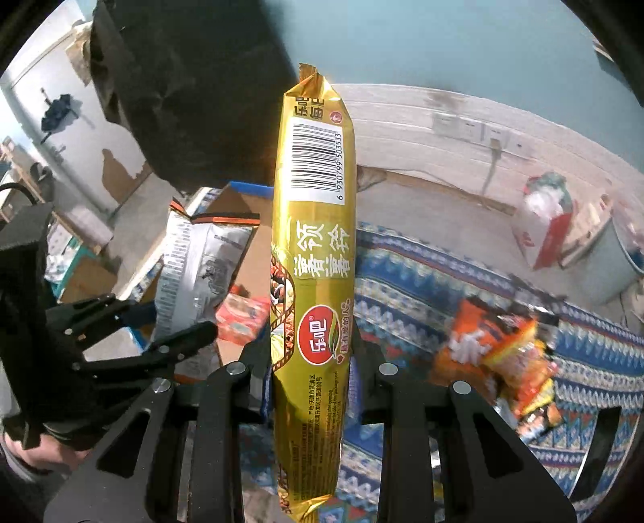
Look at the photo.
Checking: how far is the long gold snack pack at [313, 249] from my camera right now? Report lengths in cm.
Roughly 8.4 centimeters.

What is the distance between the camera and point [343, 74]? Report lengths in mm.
The camera is 667 millimeters from point [343, 74].

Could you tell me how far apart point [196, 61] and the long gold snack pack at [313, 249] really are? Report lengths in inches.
About 29.2 inches apart.

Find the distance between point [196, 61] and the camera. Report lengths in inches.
About 18.4 inches.

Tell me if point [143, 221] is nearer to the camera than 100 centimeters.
nope

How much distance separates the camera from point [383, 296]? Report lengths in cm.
Maybe 31.2 centimeters.

